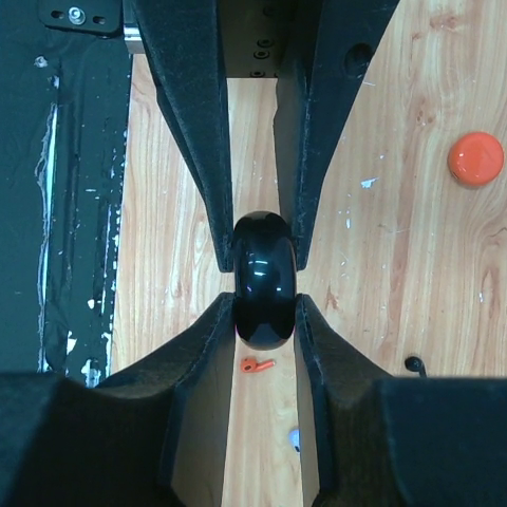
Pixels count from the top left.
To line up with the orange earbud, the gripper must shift left.
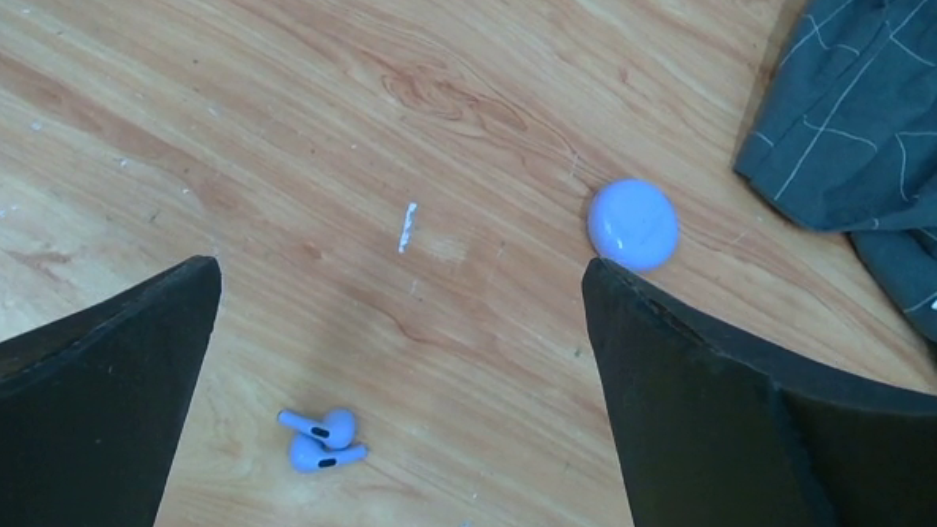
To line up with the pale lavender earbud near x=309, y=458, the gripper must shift left.
